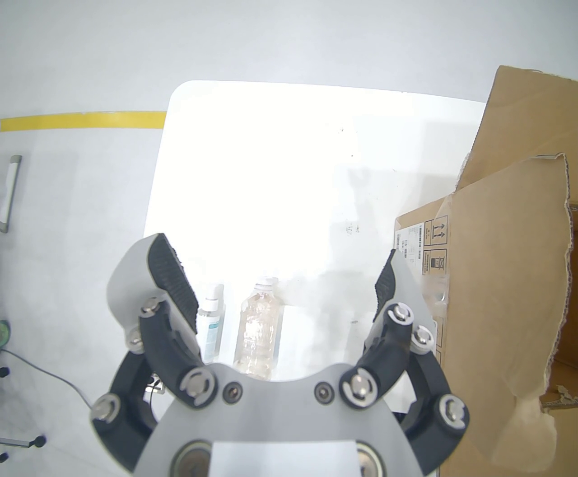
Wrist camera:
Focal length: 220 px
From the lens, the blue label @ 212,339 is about 38.3 cm away.
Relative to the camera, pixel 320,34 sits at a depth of 108.5 cm.
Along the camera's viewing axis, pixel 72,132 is 116.9 cm out.
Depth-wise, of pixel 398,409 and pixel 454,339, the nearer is pixel 454,339.
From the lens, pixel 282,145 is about 42.1 cm away.
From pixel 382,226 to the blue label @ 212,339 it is 36.8 cm.
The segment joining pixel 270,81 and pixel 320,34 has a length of 37.8 cm.
